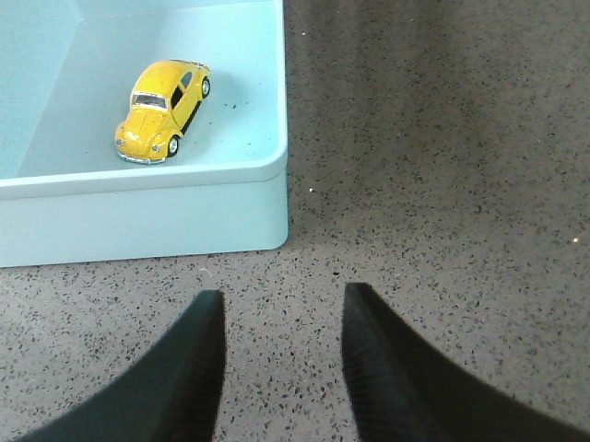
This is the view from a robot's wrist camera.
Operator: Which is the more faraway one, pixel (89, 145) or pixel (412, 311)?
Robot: pixel (89, 145)
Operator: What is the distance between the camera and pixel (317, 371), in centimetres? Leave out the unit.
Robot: 26.1
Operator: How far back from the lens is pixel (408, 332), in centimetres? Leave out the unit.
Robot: 9.0
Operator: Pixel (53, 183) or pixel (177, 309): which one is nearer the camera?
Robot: pixel (53, 183)
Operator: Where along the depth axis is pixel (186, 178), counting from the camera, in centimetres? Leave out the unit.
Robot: 22.7
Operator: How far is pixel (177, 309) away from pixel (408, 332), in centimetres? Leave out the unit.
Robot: 22.7
